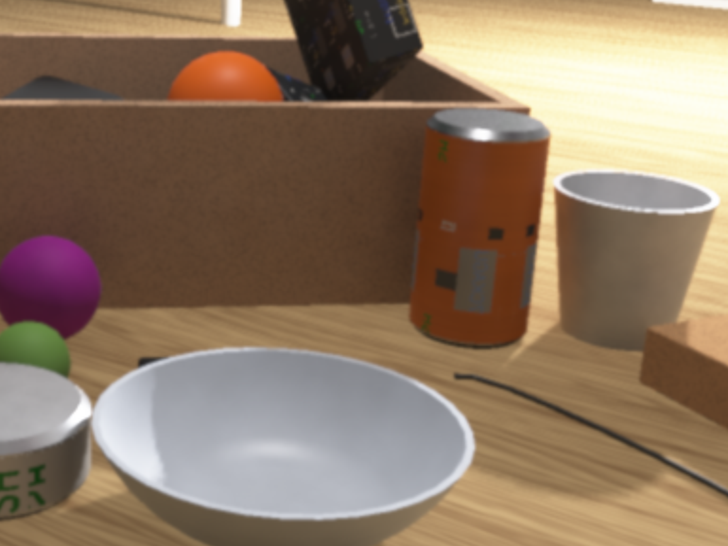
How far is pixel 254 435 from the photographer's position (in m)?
0.557

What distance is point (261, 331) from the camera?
2.301ft

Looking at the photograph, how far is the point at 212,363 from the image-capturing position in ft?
1.839

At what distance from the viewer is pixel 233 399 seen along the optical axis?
0.561 metres

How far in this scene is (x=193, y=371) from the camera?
0.555m

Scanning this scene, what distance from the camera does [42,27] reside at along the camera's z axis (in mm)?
1720

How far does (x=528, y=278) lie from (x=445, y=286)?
1.82 inches

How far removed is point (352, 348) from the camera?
68.9 cm

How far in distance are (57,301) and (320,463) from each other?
17.3cm

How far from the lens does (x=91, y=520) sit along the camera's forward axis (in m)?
0.495

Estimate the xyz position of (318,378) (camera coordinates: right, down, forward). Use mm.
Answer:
(-21, 47, 568)

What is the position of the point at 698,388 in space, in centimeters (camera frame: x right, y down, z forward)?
(16.1, 5.6, 64.5)

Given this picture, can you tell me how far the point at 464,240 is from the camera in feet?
2.234

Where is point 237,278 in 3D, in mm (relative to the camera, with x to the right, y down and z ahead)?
(-74, 3, 729)
